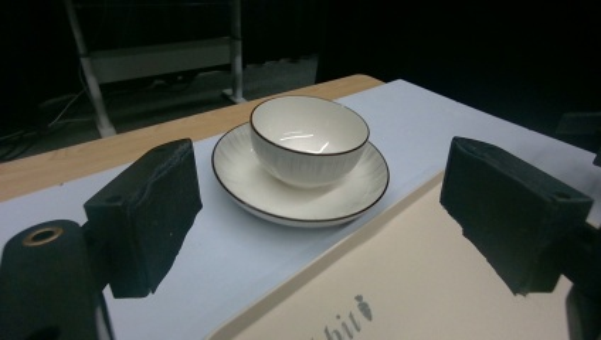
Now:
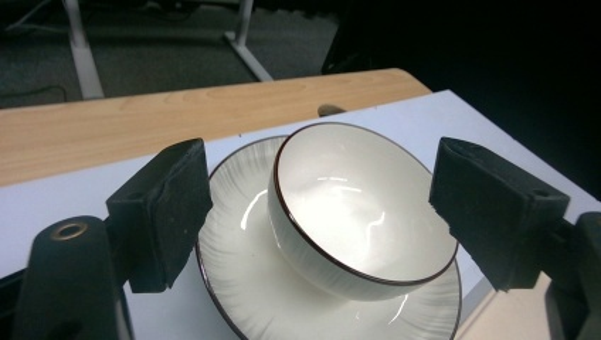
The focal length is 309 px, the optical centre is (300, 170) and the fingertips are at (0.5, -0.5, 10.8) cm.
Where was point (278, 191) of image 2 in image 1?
[257, 133]
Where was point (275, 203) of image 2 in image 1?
[257, 139]
